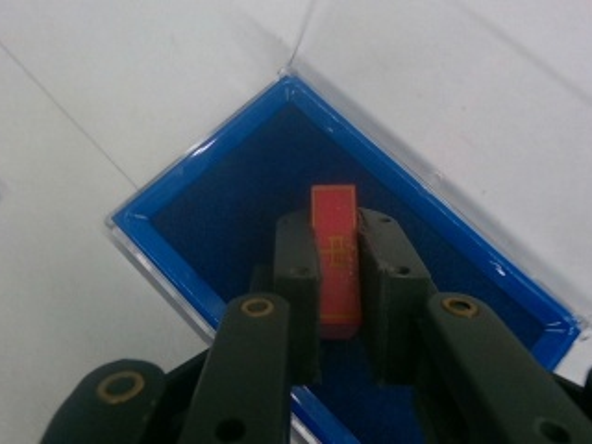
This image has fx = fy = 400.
[request] Which is more close to camera, the open blue box at (x=211, y=222) or the small red block at (x=335, y=254)?
[reply] small red block
[request] Estimate the camera's range to the point at (x=248, y=198). (in millimeters) No need to be exact.
[reply] 135
[request] How far into the scene is the point at (x=396, y=248), counting from the camera? (in millimeters) No need to be exact.
[reply] 85
[request] Say how far the small red block at (x=335, y=254) is from the open blue box at (x=211, y=222). (in millimeters) No need to be exact.
[reply] 53
